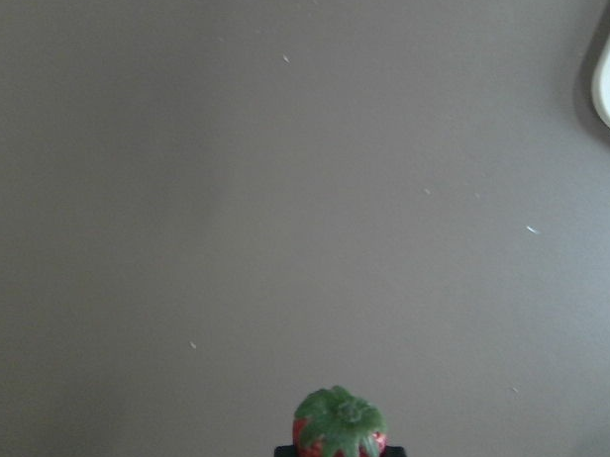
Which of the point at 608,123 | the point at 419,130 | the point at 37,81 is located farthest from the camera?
the point at 608,123

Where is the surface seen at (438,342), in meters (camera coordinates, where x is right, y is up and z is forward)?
(0.092, -0.079, 0.317)

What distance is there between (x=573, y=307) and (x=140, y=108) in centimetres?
32.8

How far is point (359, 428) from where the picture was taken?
0.138 m

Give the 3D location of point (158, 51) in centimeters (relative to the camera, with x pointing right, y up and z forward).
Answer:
(-8.6, 10.4, 27.2)

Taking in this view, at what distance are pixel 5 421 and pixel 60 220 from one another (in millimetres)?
126

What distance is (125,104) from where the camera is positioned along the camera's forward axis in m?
0.270

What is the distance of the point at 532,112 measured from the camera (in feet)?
1.038

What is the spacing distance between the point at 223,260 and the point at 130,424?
0.388 feet

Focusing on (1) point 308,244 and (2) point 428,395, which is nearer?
(1) point 308,244

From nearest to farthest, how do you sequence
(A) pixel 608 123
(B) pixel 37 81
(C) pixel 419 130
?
(B) pixel 37 81 < (C) pixel 419 130 < (A) pixel 608 123

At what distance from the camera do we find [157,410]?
29.1cm

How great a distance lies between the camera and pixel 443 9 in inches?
11.83

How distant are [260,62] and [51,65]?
0.389 feet

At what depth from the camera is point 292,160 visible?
0.952 feet

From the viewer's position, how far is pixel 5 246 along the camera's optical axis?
26.4 cm

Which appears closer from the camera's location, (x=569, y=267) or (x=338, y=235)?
(x=338, y=235)

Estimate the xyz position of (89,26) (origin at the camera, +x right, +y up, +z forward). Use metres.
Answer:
(-0.123, 0.116, 0.264)

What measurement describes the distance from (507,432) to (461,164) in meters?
0.197

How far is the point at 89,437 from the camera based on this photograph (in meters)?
0.285

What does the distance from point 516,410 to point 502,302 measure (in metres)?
0.081

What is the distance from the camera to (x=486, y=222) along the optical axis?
12.46 inches
